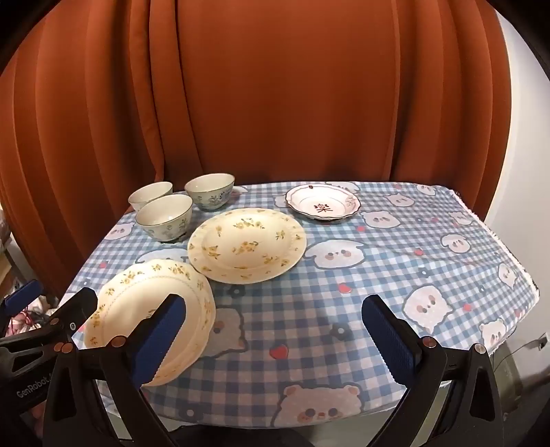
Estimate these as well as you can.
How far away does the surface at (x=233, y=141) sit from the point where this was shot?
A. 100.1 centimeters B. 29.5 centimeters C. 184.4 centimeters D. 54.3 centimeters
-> D
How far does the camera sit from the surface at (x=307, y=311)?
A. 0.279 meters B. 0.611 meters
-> A
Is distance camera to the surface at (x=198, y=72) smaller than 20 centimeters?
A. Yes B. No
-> B
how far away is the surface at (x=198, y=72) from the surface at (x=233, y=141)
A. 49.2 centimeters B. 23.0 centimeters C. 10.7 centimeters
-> B
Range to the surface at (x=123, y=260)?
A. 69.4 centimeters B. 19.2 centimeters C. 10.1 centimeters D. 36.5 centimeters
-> D
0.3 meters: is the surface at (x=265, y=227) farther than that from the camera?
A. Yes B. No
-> A
